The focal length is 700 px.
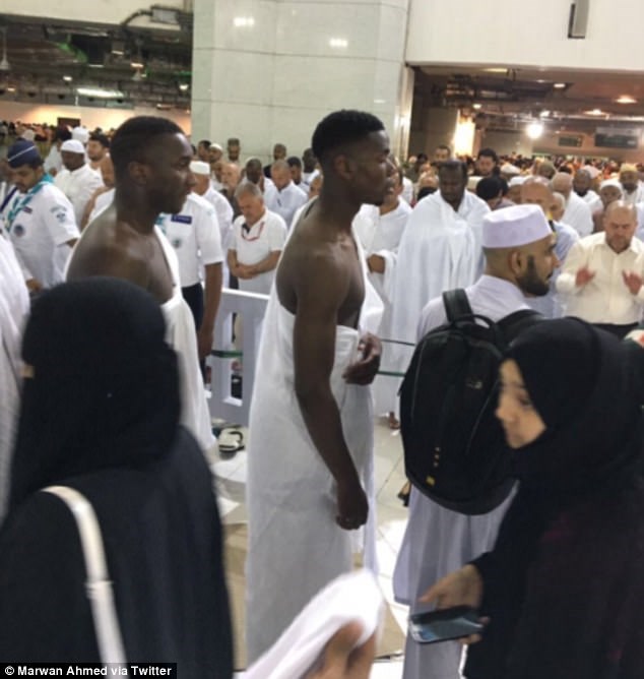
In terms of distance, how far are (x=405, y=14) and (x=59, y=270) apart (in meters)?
8.27

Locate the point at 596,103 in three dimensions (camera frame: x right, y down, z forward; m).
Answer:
(7.53, -6.47, 19.28)

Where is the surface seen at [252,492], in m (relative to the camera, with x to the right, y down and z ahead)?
(-0.21, 0.47, 2.15)

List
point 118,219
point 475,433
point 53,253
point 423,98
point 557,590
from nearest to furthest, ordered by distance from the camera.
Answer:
1. point 557,590
2. point 475,433
3. point 118,219
4. point 53,253
5. point 423,98

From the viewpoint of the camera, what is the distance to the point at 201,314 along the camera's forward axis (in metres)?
4.36

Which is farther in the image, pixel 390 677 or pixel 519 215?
pixel 390 677

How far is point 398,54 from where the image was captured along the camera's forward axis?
1077 cm

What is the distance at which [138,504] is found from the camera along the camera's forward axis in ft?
3.15

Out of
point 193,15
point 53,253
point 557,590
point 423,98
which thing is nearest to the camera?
point 557,590

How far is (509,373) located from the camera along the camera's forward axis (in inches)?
52.9

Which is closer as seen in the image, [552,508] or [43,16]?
[552,508]

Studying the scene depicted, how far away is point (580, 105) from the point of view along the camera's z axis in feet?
65.0

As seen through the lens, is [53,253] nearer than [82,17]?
Yes

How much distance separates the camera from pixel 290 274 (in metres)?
1.91

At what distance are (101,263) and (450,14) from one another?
10.1 metres

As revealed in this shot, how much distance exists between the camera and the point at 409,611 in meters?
2.59

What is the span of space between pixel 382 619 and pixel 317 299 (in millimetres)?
961

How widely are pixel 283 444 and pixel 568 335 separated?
3.29 ft

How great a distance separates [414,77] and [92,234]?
11944 mm

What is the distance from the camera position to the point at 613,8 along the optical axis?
400 inches

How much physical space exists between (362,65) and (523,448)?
33.7 ft

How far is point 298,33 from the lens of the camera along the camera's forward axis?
10.7m

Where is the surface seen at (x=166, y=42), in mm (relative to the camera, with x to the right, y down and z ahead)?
(-3038, -5789, 13703)
